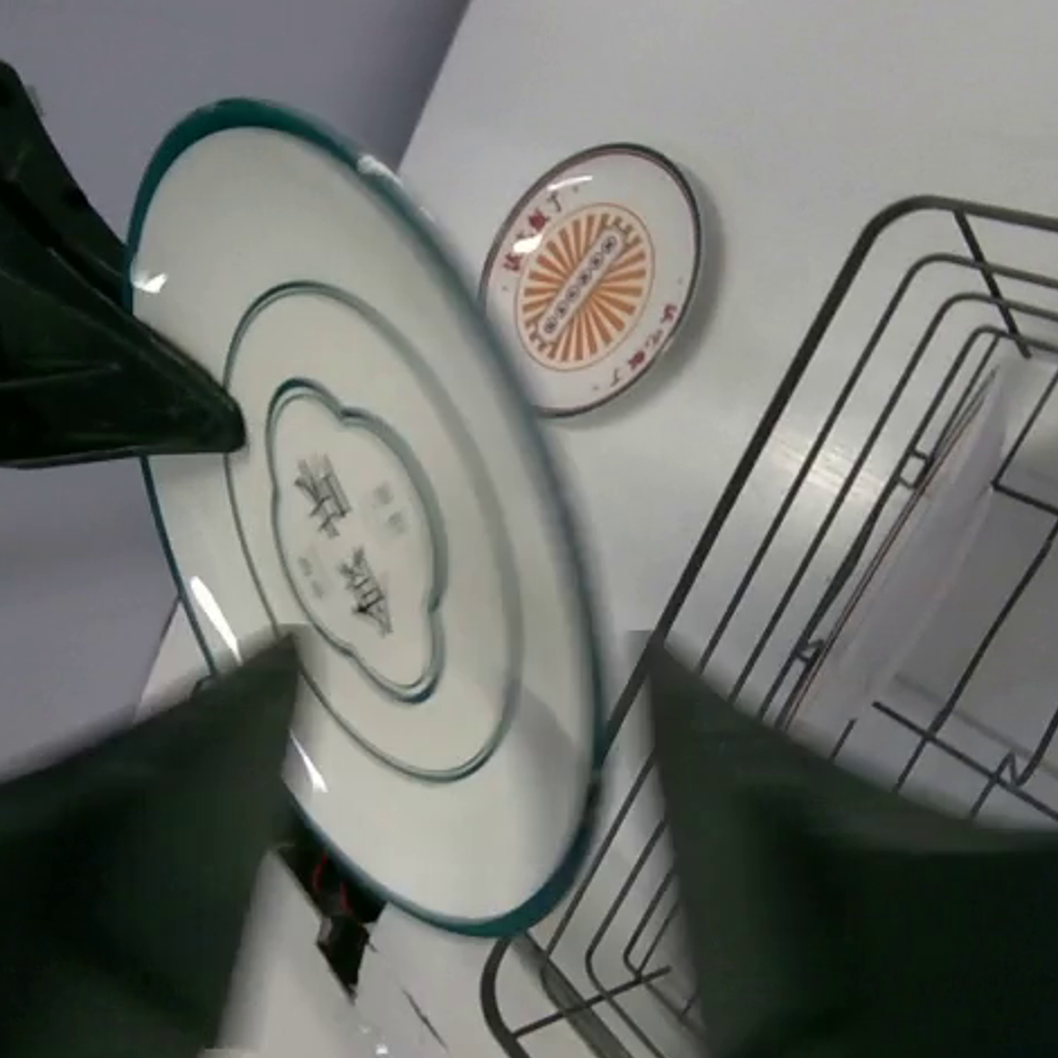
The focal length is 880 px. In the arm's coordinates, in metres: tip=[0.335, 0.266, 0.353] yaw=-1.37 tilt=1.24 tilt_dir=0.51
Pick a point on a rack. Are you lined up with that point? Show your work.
Rack: pixel (1041, 703)
Spot straight below the gripper: (532, 665)
Error right in the picture ≈ 0.020 m
Error up in the picture ≈ 0.009 m (measured in the arm's xy plane; from this camera angle, the point appears below the landing spot)
Picture right, in the arm's axes = (cos(yaw), sin(yaw)) = (cos(-1.37), sin(-1.37)) = (0.199, -0.980)
Picture up, in the arm's axes = (-sin(yaw), cos(yaw)) = (0.980, 0.199)
Move = error right × picture right + error up × picture up = 0.020 × (0.199, -0.980) + 0.009 × (0.980, 0.199) = (0.013, -0.018) m
Target = tip + move = (0.335, 0.266) + (0.013, -0.018) = (0.348, 0.248) m
Distance to move = √(0.013² + (-0.018)²) = 0.022 m
Lined up (within 0.02 m)? 0.022 ≥ 0.02, so no
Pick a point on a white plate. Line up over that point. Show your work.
White plate: pixel (906, 579)
Spot straight below the gripper: (532, 665)
Error right in the picture ≈ -0.027 m (measured in the arm's xy plane; from this camera angle, the point appears right of the landing spot)
Error up in the picture ≈ 0.068 m
Picture right, in the arm's axes = (cos(yaw), sin(yaw)) = (cos(-1.37), sin(-1.37)) = (0.199, -0.980)
Picture up, in the arm's axes = (-sin(yaw), cos(yaw)) = (0.980, 0.199)
Move = error right × picture right + error up × picture up = -0.027 × (0.199, -0.980) + 0.068 × (0.980, 0.199) = (0.061, 0.040) m
Target = tip + move = (0.335, 0.266) + (0.061, 0.040) = (0.396, 0.306) m
Distance to move = √(0.061² + 0.040²) = 0.073 m
Already lined up (within 0.02 m)? 0.073 ≥ 0.02, so no
